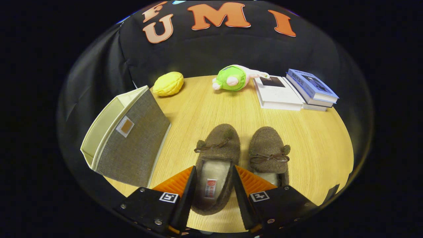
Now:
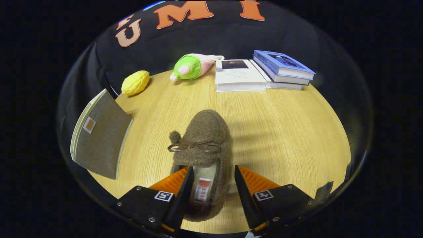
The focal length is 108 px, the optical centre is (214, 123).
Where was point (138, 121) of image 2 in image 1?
[179, 126]
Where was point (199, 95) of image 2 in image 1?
[245, 108]
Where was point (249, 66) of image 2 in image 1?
[285, 85]
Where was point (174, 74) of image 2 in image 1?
[219, 83]
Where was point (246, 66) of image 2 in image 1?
[282, 85]
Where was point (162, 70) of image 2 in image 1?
[195, 74]
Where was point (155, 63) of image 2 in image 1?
[188, 66]
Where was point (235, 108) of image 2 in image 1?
[280, 125]
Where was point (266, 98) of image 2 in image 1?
[301, 118]
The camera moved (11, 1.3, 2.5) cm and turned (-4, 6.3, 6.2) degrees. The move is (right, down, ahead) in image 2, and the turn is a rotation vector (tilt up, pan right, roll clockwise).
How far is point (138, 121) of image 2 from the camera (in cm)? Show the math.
Match in image 1: (179, 126)
Lens distortion: too large to triangulate
Depth by eye ≈ 31.5 cm
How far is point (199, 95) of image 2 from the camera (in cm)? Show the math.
Match in image 1: (245, 108)
Lens distortion: too large to triangulate
Depth by eye ≈ 34.2 cm
